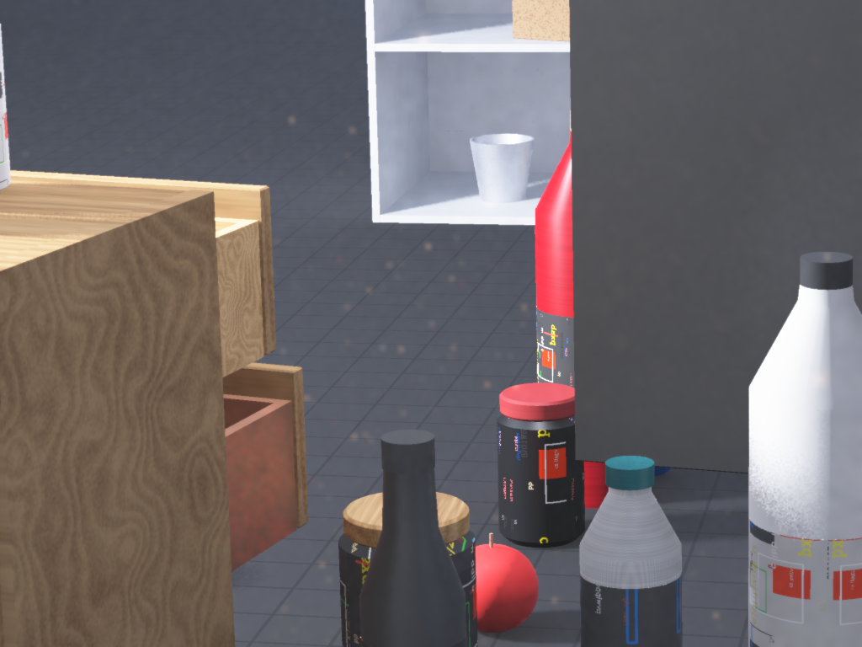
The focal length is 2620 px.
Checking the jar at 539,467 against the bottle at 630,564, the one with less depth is the bottle.
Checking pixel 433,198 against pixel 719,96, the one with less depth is pixel 719,96.
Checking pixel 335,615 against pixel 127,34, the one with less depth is pixel 335,615.
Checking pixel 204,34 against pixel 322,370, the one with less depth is pixel 322,370.
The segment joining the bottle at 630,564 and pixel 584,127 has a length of one foot.
